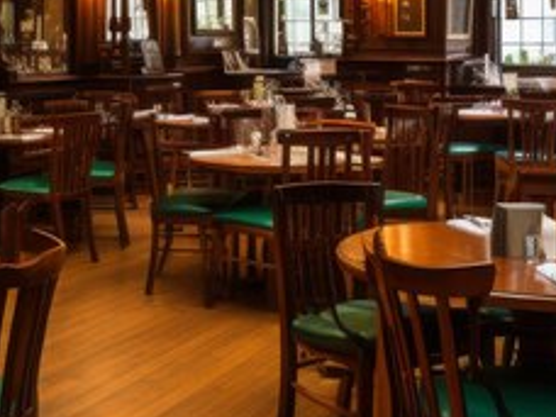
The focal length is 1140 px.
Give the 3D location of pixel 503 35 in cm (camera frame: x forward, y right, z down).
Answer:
(1349, 263, -203)

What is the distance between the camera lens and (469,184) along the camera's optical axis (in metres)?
10.5

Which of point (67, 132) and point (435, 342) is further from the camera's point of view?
point (67, 132)

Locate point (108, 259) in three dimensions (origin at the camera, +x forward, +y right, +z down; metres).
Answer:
(7.67, -1.15, 0.35)

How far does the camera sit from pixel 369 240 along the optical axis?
3.95 m

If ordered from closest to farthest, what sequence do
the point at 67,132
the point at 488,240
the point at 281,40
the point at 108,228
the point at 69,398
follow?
the point at 488,240
the point at 69,398
the point at 67,132
the point at 108,228
the point at 281,40

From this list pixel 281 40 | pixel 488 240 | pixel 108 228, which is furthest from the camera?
pixel 281 40

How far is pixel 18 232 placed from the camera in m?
3.41

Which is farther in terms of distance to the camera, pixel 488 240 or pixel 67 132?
pixel 67 132

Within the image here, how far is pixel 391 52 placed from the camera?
42.6 ft

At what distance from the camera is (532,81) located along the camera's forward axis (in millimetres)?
12461

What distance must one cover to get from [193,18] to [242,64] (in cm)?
82

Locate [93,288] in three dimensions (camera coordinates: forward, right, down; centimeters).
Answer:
(679, -111, 48)

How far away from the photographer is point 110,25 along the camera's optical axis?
11920mm

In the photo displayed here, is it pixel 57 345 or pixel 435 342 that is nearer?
pixel 435 342

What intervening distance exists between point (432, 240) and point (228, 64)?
9.59m

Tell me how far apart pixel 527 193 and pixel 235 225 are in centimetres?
193

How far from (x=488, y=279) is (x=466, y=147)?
23.7 feet

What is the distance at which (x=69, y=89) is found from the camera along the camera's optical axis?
11.1m

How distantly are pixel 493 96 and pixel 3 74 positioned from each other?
202 inches

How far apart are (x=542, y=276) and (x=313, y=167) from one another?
103 inches

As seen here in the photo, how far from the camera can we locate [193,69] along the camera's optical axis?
1311cm

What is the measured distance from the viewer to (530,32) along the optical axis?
1332 centimetres
